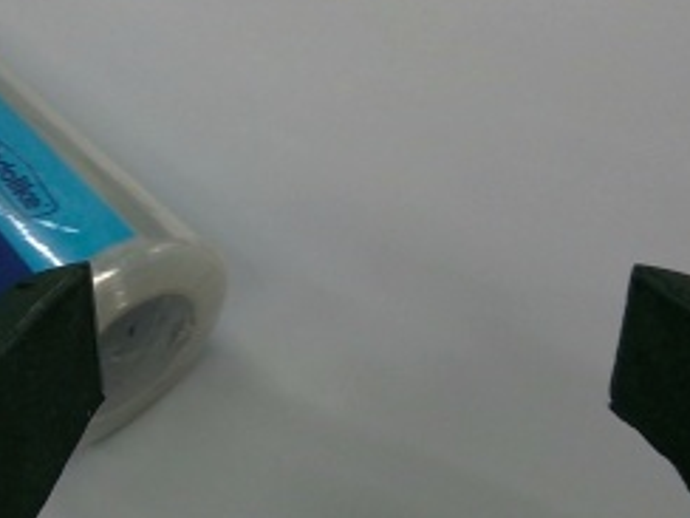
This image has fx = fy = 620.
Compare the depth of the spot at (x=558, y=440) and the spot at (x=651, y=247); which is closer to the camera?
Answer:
The spot at (x=558, y=440)
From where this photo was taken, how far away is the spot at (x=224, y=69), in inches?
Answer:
Approximately 9.4 in
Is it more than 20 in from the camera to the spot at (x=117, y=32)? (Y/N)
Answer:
N
